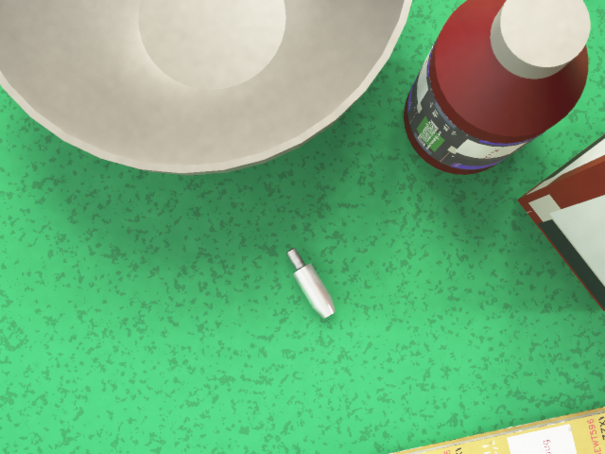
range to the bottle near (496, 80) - 25.7 centimeters
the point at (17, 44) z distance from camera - 31.4 centimeters
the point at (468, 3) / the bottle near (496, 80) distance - 3.9 centimeters
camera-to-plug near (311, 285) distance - 34.6 centimeters
